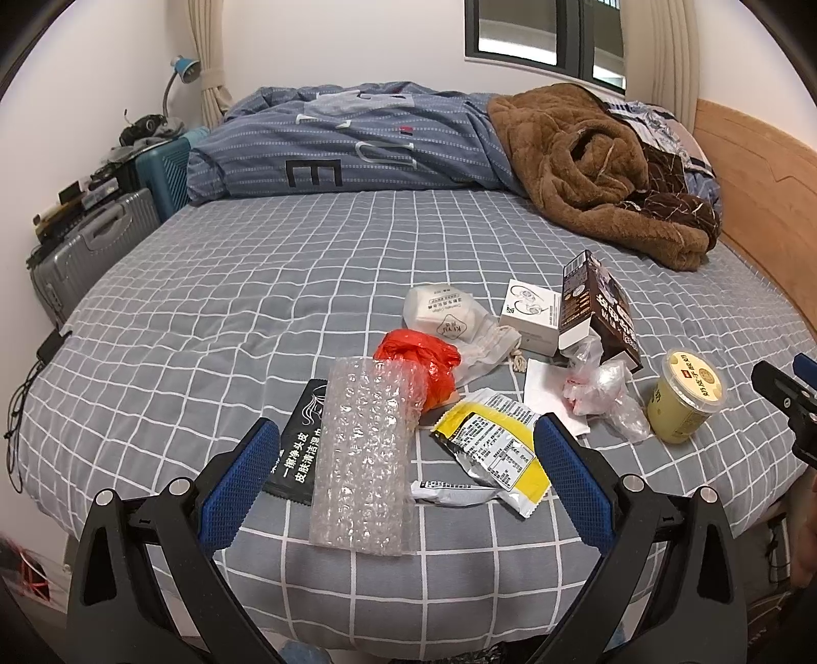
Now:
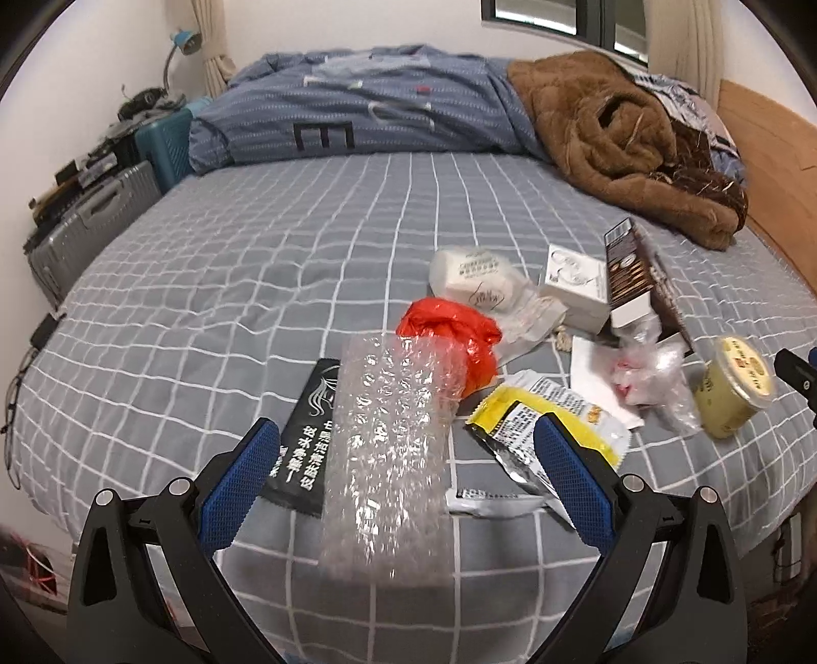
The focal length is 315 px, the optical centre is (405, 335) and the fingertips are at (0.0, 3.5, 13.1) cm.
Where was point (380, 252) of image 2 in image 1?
[363, 287]
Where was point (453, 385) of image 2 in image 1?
[416, 398]
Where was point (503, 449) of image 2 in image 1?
[461, 451]
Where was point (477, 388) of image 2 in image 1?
[439, 403]
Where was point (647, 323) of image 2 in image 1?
[588, 344]
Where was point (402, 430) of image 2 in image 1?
[374, 430]
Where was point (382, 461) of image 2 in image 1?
[359, 454]
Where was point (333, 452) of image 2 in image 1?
[321, 450]
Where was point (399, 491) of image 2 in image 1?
[372, 476]
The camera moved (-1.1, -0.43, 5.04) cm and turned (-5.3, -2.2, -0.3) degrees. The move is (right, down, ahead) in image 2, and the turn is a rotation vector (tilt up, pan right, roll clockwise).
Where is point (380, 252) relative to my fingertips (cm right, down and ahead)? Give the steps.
Match in image 1: (363, 287)
Lens distortion: small
Without the rotation = (363, 287) rotated by (5.3, 2.2, 0.3) degrees = (375, 257)
Disparity in x = 375 - 380 = -5 px, too small to triangulate
Depth by eye: about 35.4 cm
Right of the camera: about -3.0 cm
Down from the camera: about -9.7 cm
From the fingertips = (right, down, depth) - fingertips = (-3.0, -9.7, 35.4) - (0.0, 3.5, 13.1) = (-3.0, -13.2, 22.3) cm
Between the fingers? no
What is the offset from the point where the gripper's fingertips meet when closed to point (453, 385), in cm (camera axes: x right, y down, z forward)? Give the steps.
Match in image 1: (416, 398)
Lens distortion: small
Without the rotation = (416, 398) rotated by (5.3, 2.2, 0.3) degrees = (428, 368)
Disparity in x = 428 - 453 = -25 px
Pixels from centre = 428 - 405 = 23 px
Depth = (focal length * move right - pixels from centre * move ahead) / disparity = (315 * (-1.1) - 23 * 5.04) / (-25) = (-346.5 - 115.92) / (-25) = -462.42 / (-25) = 18.5 cm
Right of the camera = (x - centre x) * depth / focal length = (453 - 405) * 18.5 / 315 = 2.8 cm
Down from the camera = (y - centre y) * depth / focal length = (385 - 335) * 18.5 / 315 = 2.9 cm
From the fingertips = (right, down, depth) - fingertips = (2.8, 2.9, 18.5) - (0.0, 3.5, 13.1) = (2.8, -0.6, 5.4) cm
Between the fingers? no
